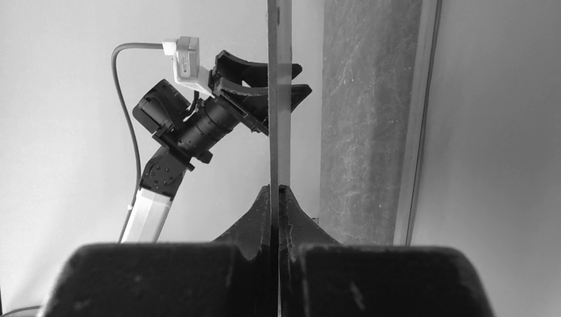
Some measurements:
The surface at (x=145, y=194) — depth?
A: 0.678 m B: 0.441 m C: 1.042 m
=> B
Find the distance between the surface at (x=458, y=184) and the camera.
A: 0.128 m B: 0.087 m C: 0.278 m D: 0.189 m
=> C
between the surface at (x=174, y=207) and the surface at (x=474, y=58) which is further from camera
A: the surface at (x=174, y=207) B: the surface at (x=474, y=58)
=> A
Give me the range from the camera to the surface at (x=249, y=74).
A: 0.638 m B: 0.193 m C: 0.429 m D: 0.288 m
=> C
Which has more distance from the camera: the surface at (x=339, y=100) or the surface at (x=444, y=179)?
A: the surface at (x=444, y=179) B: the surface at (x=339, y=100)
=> B
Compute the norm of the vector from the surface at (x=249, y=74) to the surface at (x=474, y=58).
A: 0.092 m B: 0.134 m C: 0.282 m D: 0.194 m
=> C
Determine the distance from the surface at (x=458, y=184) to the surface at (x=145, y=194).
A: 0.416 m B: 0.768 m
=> A
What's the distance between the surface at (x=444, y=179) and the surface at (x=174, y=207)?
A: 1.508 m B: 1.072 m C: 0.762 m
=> C
